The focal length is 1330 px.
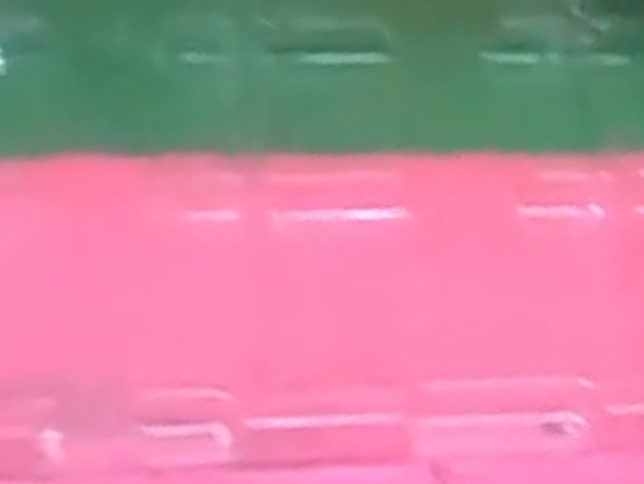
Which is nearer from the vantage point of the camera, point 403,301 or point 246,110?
point 403,301

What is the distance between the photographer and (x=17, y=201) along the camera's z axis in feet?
1.370

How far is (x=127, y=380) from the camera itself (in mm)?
384

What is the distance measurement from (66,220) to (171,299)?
1.71 inches

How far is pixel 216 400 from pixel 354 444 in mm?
41

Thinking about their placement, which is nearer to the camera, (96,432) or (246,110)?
(96,432)

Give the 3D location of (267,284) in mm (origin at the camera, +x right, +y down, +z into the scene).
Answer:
(-16, 12, 403)

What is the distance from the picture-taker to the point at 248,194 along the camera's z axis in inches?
16.50

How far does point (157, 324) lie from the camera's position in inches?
15.54

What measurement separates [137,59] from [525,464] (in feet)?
0.626

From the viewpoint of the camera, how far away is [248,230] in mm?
413

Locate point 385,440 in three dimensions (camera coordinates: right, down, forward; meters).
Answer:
(0.018, 0.055, 0.377)

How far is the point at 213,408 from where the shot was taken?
380 mm

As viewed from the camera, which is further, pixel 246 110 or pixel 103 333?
pixel 246 110

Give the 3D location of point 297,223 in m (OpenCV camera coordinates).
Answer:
(-0.008, -0.006, 0.416)

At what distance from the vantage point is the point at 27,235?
1.341ft

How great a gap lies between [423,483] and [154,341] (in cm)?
8.7

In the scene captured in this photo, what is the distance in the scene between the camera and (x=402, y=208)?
42.5 cm

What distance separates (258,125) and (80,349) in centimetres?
10.9

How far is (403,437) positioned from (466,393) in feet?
0.074

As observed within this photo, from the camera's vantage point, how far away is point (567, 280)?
40.8 centimetres
